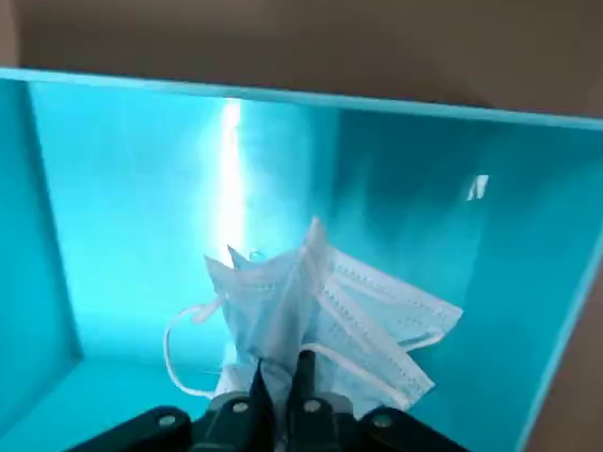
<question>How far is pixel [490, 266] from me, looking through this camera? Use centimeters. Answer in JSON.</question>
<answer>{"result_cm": 27.0}</answer>
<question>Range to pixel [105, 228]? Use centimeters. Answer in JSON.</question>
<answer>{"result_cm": 29.5}</answer>
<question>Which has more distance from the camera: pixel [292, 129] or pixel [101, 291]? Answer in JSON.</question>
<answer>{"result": "pixel [101, 291]"}</answer>
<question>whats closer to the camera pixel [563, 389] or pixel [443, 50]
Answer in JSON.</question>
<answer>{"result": "pixel [443, 50]"}</answer>
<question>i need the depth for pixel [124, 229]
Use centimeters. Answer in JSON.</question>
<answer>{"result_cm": 29.4}</answer>
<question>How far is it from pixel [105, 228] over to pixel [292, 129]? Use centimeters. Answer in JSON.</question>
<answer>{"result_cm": 14.8}</answer>
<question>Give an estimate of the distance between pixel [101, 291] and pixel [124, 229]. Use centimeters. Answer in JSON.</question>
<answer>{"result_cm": 5.8}</answer>
